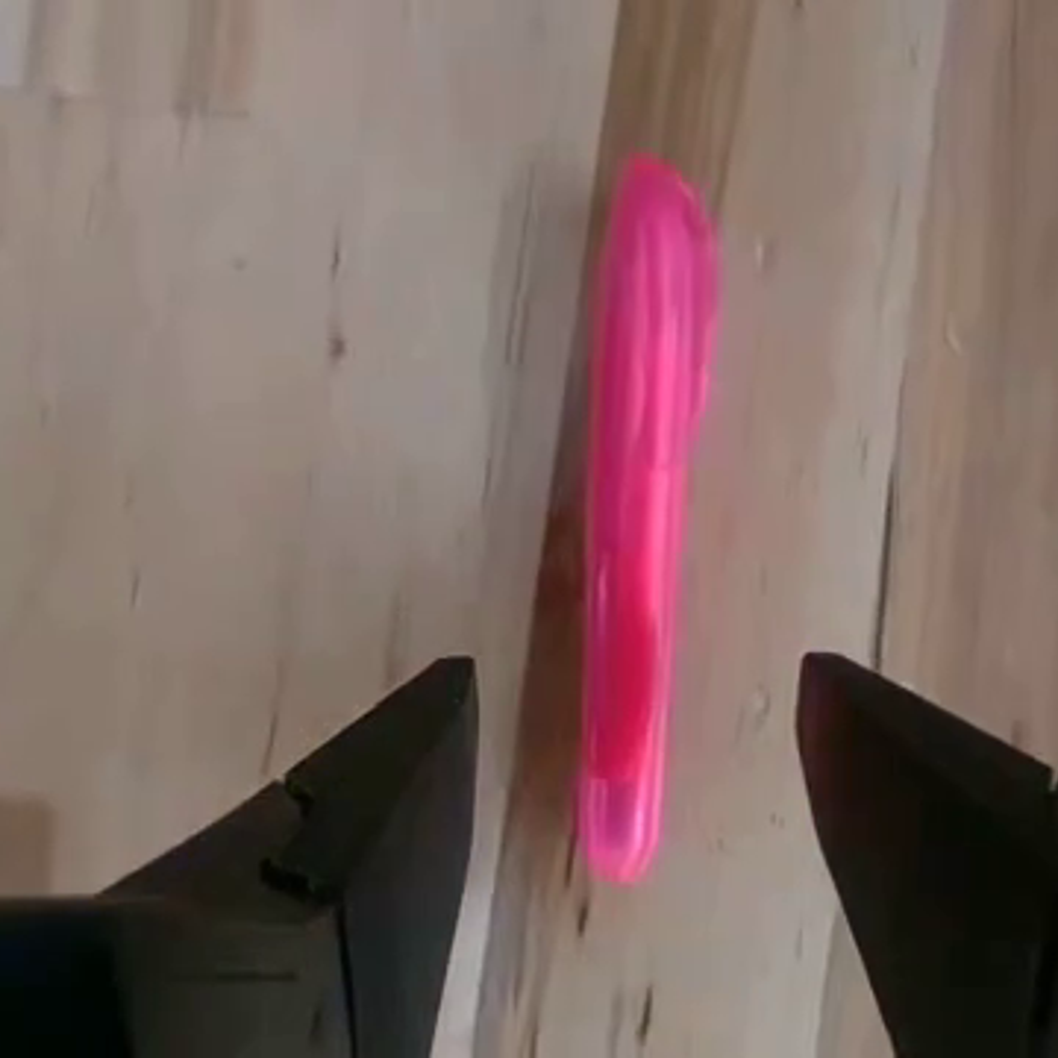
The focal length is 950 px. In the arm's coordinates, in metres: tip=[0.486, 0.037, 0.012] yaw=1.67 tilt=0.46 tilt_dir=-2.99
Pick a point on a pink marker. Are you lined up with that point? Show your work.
Pink marker: at (653, 310)
Spot straight below the gripper: (645, 683)
Gap right in the image ≈ 0.002 m
Gap up in the image ≈ 0.047 m
Image right, in the arm's axes = (cos(yaw), sin(yaw)) = (cos(1.67), sin(1.67)) = (-0.099, 0.995)
Image up, in the arm's axes = (-sin(yaw), cos(yaw)) = (-0.995, -0.099)
Move = gap right * image right + gap up * image up = 0.002 * (-0.099, 0.995) + 0.047 * (-0.995, -0.099) = (-0.047, -0.003) m
Goal = tip + move = (0.486, 0.037) + (-0.047, -0.003) = (0.439, 0.034) m
Length of the move = sqrt((-0.047)^2 + (-0.003)^2) = 0.047 m
Lined up (within 0.02 m)? 0.047 >= 0.02, so no
